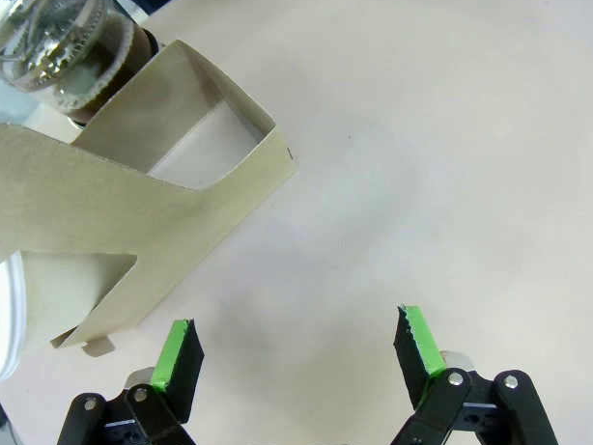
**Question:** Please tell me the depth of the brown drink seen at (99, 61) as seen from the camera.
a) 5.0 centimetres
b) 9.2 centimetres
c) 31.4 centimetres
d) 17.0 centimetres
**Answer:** d

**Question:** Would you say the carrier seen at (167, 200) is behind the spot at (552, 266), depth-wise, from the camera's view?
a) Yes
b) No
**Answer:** b

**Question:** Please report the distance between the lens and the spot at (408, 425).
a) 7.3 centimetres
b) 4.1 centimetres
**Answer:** a

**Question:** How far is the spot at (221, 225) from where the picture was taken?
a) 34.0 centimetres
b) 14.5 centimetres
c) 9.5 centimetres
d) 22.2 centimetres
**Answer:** d

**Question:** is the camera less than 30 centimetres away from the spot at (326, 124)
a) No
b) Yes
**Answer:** b

